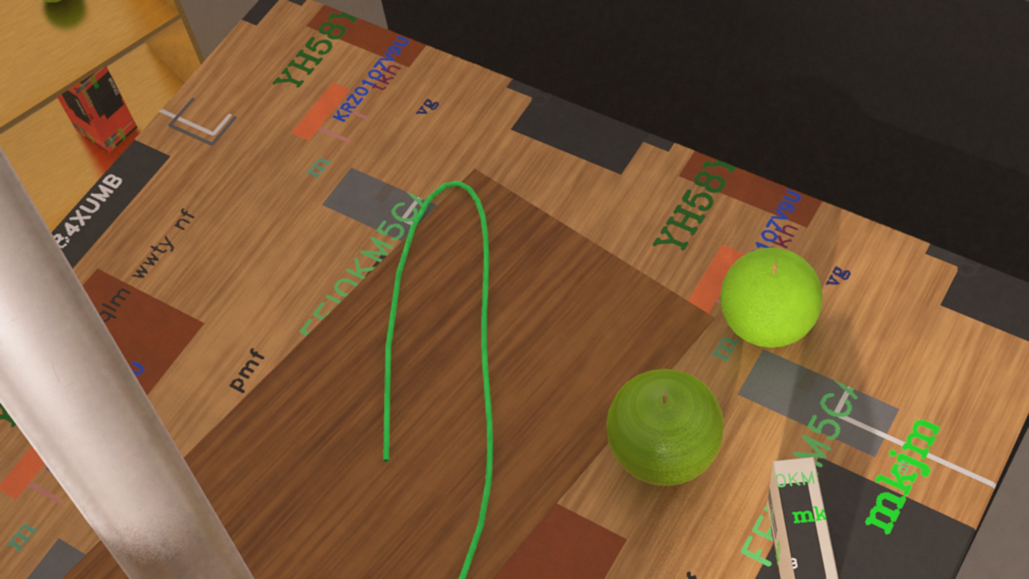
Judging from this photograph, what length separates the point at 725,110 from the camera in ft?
4.272

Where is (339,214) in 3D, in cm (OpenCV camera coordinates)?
(-14.2, -6.0, 111.8)

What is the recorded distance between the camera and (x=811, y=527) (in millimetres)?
862

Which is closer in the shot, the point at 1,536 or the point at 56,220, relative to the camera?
the point at 1,536

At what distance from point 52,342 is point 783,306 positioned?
0.557 m

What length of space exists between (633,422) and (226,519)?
301mm

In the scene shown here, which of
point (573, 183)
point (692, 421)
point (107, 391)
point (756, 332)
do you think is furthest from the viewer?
point (573, 183)

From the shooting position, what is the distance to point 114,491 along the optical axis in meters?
0.622

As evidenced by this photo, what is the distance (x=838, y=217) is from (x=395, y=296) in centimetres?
34.9

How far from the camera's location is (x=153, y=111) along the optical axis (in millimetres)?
2436

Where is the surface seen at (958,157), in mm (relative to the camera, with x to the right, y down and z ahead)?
(381, -113, 1182)

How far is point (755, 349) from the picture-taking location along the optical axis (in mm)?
1015

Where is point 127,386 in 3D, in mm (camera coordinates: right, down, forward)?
(-169, 43, 602)

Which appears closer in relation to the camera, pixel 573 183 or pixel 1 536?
pixel 1 536

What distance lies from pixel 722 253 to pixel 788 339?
10.9 centimetres

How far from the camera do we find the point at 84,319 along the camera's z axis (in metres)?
0.564

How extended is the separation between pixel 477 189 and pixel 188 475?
49.9 centimetres

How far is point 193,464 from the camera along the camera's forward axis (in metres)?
1.007

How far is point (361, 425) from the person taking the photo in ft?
3.320

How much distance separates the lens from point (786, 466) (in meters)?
0.886

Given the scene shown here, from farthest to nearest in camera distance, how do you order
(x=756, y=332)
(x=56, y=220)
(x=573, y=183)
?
(x=56, y=220) > (x=573, y=183) > (x=756, y=332)

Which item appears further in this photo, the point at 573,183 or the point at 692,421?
the point at 573,183

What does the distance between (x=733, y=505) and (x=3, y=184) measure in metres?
0.591
